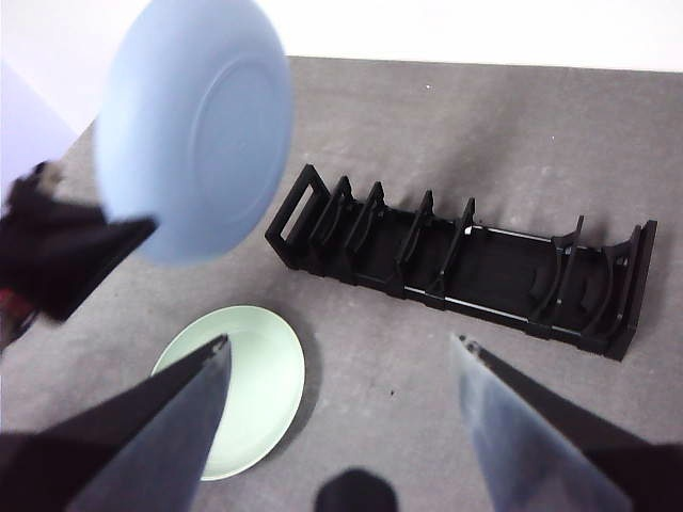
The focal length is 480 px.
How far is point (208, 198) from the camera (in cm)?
35.6
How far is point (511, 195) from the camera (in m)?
0.614
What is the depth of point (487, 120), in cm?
69.0
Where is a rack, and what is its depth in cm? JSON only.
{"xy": [459, 261], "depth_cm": 57.5}
